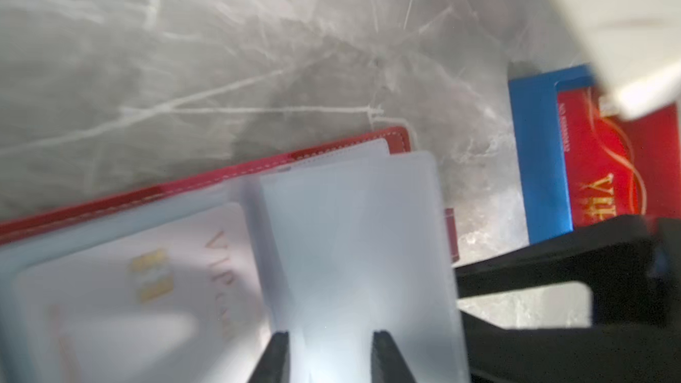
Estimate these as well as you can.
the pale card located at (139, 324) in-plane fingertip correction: Left: 5.1 centimetres, then up: 1.0 centimetres
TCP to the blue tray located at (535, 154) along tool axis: 12.0 centimetres
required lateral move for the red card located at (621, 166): Right
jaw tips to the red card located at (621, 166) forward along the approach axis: 10.6 centimetres
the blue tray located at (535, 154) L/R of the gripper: Right
